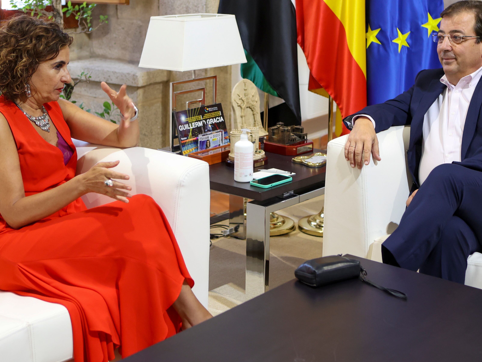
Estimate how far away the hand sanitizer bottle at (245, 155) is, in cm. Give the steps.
Edge pixels: (244, 128), (243, 182)
True span across the line of sight ~ 19.8 cm
Span in pixels = sqrt((244 - 243)**2 + (182 - 128)**2) = 54 px
Focal length ~ 710 px
Depth = focal length * true span / span in pixels = 710 * 19.8 / 54 = 260.3 cm
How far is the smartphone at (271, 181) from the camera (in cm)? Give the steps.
Edge pixels: (252, 185), (288, 176)
True span across the line of sight ~ 13.9 cm
Span in pixels = sqrt((288 - 252)**2 + (185 - 176)**2) = 37 px
Depth = focal length * true span / span in pixels = 710 * 13.9 / 37 = 266.7 cm
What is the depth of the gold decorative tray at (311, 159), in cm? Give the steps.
Edge pixels: (291, 159), (326, 159)
True span across the line of sight ~ 13.9 cm
Span in pixels = 326 - 291 = 35 px
Depth = focal length * true span / span in pixels = 710 * 13.9 / 35 = 282.0 cm
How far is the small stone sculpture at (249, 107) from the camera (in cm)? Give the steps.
Edge pixels: (247, 79), (258, 136)
True span across the line of sight ~ 23.6 cm
Span in pixels = sqrt((258 - 247)**2 + (136 - 79)**2) = 58 px
Depth = focal length * true span / span in pixels = 710 * 23.6 / 58 = 288.9 cm
